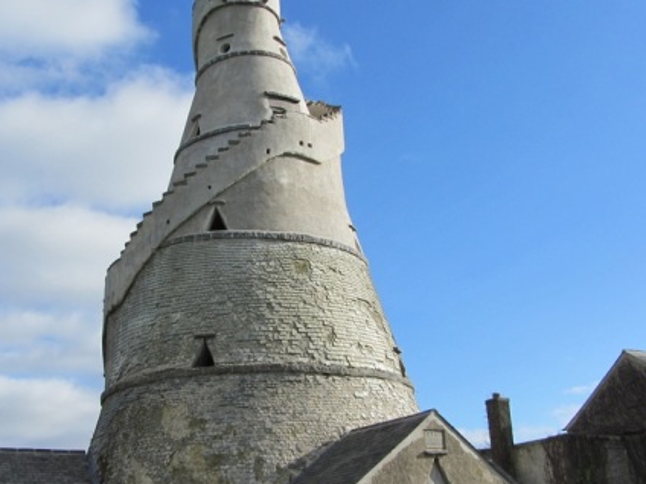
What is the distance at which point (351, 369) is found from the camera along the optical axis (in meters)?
18.8

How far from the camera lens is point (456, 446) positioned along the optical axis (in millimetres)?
16523

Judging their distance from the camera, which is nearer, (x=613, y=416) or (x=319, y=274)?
(x=319, y=274)

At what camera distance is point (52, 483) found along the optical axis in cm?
1876

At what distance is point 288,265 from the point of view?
1969 cm

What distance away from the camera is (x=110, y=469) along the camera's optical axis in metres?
18.8

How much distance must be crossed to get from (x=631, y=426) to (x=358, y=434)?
39.6ft

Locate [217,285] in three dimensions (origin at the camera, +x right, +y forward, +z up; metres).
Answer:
(-2.52, 19.23, -1.03)

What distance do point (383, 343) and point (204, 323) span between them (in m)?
4.53

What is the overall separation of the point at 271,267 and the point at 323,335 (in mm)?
2102

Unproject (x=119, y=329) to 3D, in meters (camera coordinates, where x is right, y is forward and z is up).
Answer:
(-5.32, 20.86, -2.28)

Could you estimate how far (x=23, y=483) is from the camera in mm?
18515

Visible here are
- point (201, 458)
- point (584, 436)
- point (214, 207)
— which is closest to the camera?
point (201, 458)

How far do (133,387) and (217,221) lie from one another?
15.3 feet

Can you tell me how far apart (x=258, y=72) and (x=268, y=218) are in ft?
17.0

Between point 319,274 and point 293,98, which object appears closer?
point 319,274

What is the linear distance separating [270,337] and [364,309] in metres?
2.91

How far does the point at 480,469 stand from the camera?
16617 millimetres

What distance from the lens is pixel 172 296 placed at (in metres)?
19.5

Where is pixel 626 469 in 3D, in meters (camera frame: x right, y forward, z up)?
(8.97, 24.69, -6.77)

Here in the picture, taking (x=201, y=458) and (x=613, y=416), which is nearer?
(x=201, y=458)

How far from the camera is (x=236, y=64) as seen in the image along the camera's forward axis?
2351cm

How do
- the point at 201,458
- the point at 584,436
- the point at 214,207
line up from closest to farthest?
the point at 201,458, the point at 214,207, the point at 584,436
